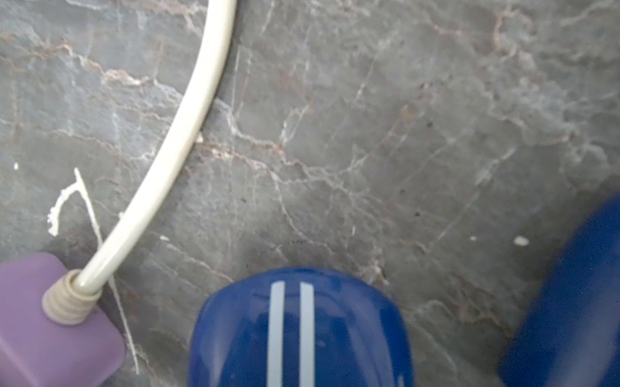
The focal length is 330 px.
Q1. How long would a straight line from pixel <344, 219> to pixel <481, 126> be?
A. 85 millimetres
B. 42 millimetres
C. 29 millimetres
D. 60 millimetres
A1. B

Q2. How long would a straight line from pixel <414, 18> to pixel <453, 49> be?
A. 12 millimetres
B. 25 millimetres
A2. A

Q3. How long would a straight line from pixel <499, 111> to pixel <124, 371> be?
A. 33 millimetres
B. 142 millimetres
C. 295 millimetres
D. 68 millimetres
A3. B

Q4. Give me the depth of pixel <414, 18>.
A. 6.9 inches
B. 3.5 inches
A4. B

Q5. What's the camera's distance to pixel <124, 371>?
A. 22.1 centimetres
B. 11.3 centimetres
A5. B

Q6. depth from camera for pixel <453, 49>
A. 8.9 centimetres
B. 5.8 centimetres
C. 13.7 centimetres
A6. A

